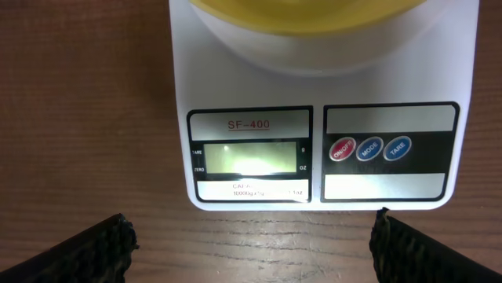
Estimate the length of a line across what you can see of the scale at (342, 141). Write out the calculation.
Physical size ≈ 15.1 cm
Edges: (177, 105), (468, 105)
Size in the image = 468 - 177 = 291 px
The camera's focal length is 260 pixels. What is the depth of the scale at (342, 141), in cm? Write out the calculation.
Depth = focal length · physical size / size in the image = 260 · 15.1 / 291 = 13.5 cm
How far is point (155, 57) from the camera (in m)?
0.16
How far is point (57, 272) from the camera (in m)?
0.06
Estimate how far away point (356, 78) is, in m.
0.13
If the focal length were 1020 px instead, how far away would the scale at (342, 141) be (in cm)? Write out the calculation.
Depth = focal length · physical size / size in the image = 1020 · 15.1 / 291 = 52.9 cm
